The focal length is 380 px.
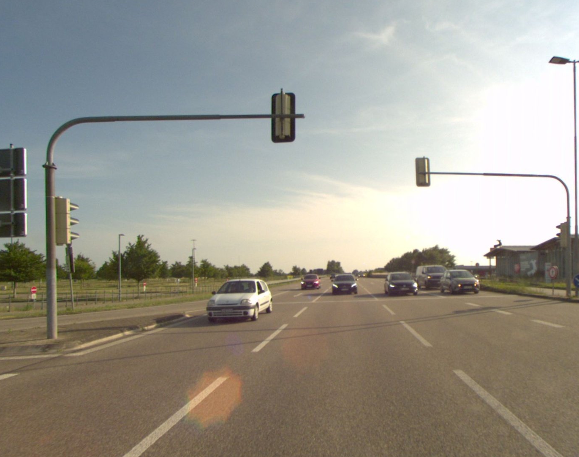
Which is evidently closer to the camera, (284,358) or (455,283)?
(284,358)

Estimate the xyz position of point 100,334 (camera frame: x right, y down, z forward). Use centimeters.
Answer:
(-508, 299, 1123)

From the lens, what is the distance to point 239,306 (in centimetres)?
1250

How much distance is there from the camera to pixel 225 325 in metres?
13.0

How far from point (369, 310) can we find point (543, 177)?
982cm

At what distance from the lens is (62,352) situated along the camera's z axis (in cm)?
899

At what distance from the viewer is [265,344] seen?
29.9ft

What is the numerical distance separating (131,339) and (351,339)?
5.98 m

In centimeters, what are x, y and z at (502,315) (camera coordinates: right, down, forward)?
(727, 292, 1184)

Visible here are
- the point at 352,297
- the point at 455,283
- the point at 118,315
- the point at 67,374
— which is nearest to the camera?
the point at 67,374

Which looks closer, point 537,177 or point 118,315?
point 537,177

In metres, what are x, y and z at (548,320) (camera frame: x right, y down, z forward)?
(7.84, 2.73, 10.32)

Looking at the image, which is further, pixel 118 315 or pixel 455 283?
pixel 455 283

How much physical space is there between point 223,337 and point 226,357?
2591mm

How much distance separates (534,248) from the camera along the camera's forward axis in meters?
70.0

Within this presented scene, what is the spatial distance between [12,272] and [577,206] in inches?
2312

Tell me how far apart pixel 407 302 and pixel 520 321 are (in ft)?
27.2

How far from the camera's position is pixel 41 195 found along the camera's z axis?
10.0m

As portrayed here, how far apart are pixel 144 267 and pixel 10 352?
4537cm

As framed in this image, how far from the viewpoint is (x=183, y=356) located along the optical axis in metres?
8.28

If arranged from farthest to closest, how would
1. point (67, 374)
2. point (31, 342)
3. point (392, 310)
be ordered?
point (392, 310) → point (31, 342) → point (67, 374)

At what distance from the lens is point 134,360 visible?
8.10 meters

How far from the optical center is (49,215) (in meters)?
10.1
